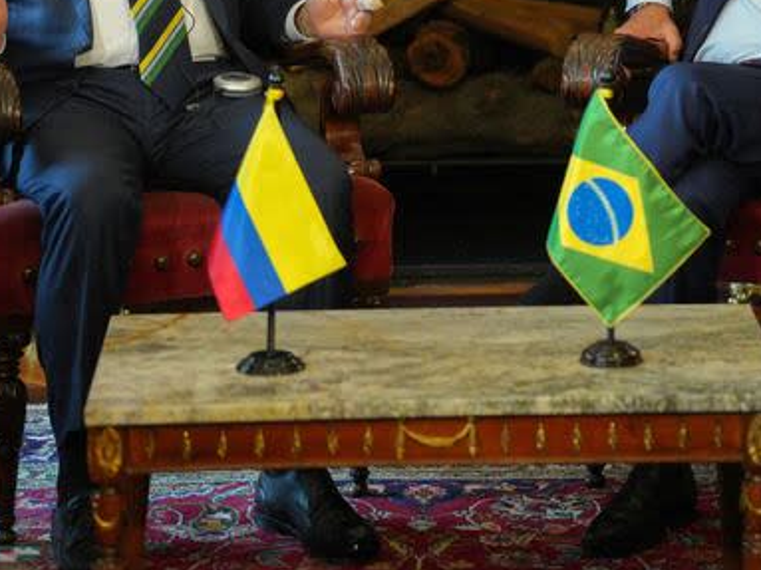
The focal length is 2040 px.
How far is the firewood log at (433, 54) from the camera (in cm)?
505.9
